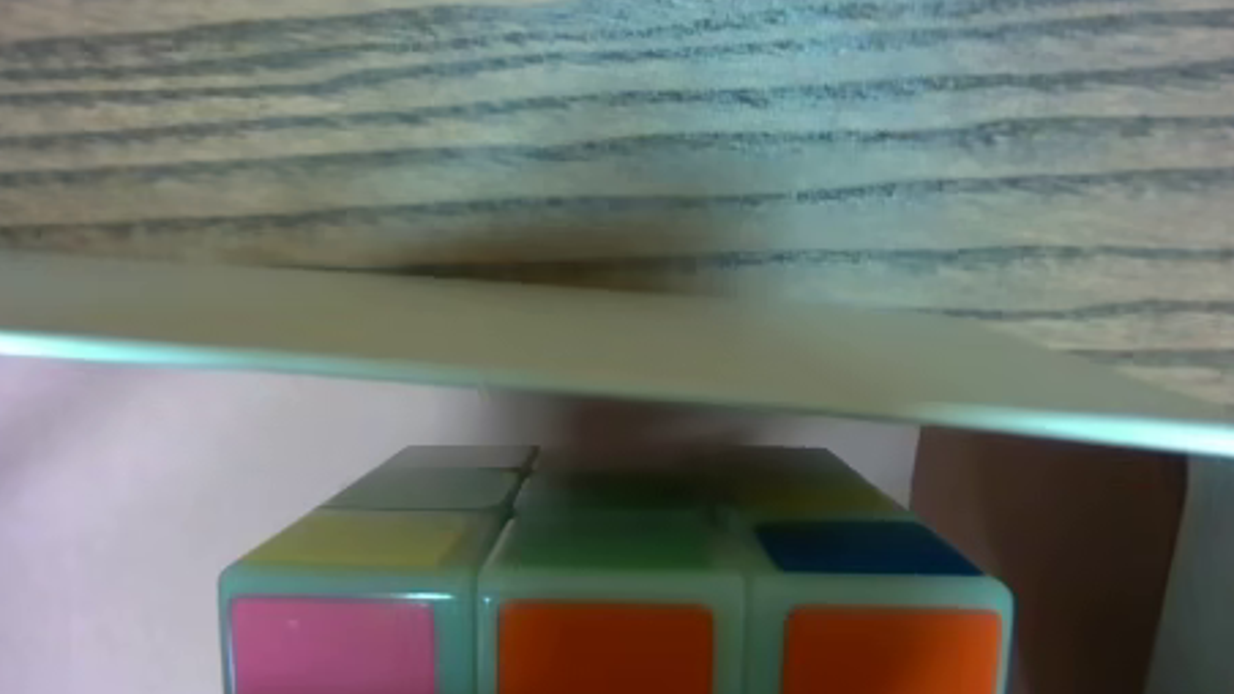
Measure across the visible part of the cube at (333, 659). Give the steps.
True span ≈ 1.7 cm
Edges: (226, 657), (471, 662)
Apparent span = √((471 − 226)² + (662 − 657)²) = 245 px
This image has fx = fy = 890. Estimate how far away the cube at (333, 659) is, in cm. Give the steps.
Depth = focal length × true span ÷ apparent span = 890 × 1.7 ÷ 245 = 6.2 cm
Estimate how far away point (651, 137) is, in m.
0.15
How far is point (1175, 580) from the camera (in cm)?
7.7
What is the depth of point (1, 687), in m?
0.18
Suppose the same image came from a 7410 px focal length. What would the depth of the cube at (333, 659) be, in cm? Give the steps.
Depth = focal length × true span ÷ apparent span = 7410 × 1.7 ÷ 245 = 51.4 cm
